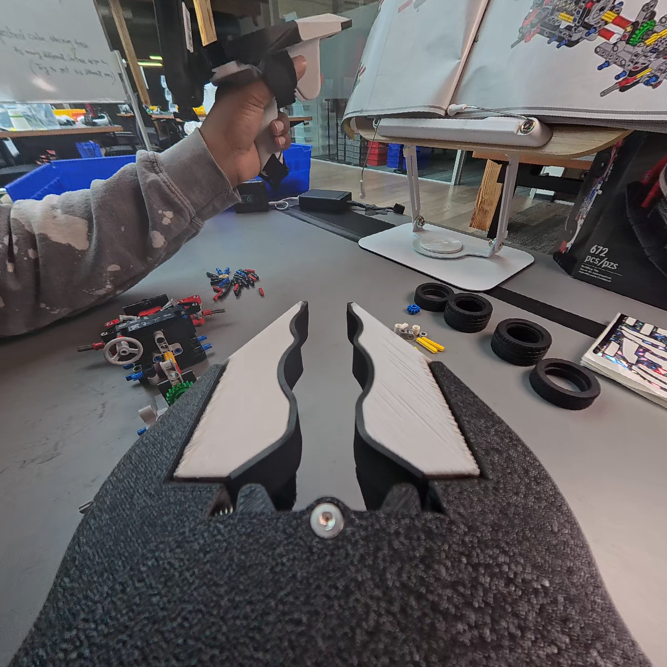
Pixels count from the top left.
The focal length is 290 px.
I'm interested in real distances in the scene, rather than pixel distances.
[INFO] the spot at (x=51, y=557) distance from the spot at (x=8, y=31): 267 cm
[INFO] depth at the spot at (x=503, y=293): 35 cm
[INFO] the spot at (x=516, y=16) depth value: 27 cm
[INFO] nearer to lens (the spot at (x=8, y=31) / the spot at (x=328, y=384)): the spot at (x=328, y=384)
